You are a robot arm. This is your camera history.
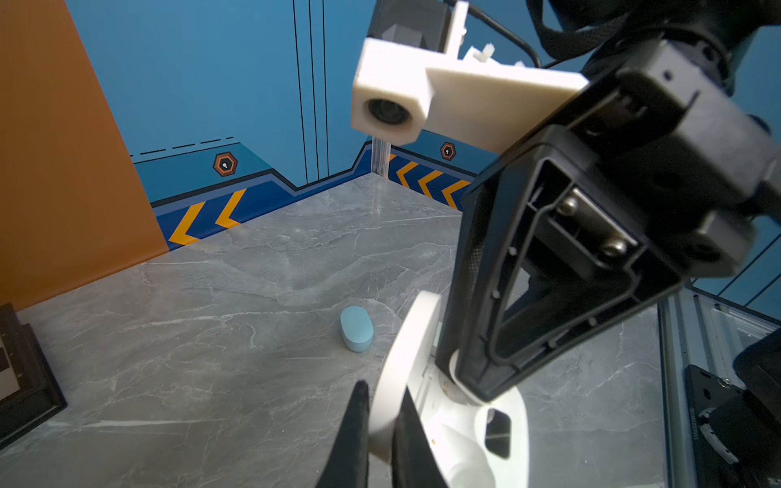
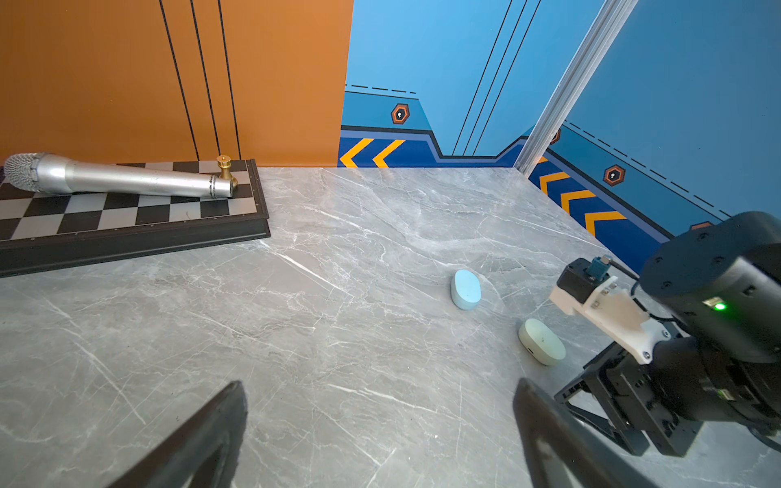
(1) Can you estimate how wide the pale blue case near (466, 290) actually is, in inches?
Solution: 1.9 inches.
